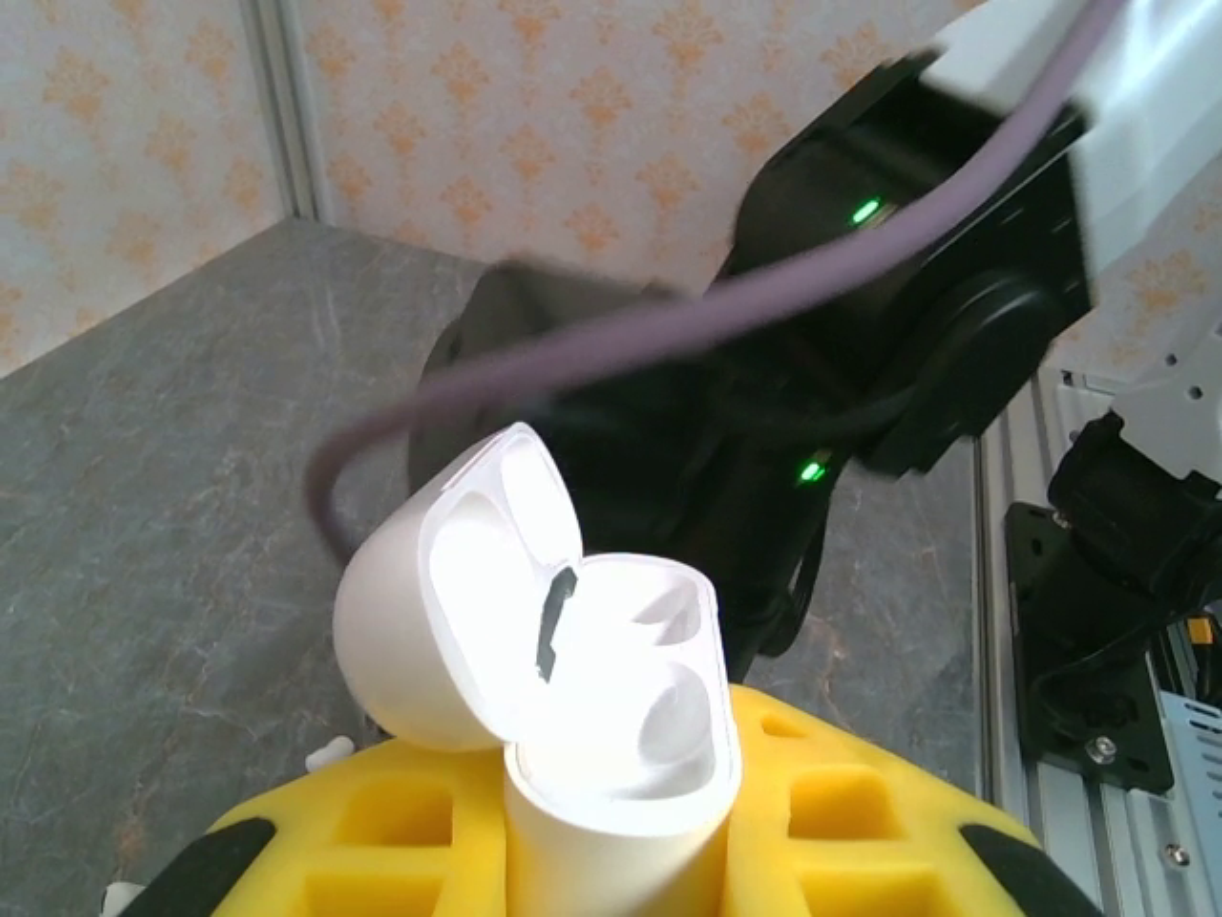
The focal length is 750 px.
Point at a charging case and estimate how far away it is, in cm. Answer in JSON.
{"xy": [608, 715], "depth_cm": 6.9}
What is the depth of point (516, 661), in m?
0.067
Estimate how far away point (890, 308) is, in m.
0.166
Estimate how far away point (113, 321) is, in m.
0.627
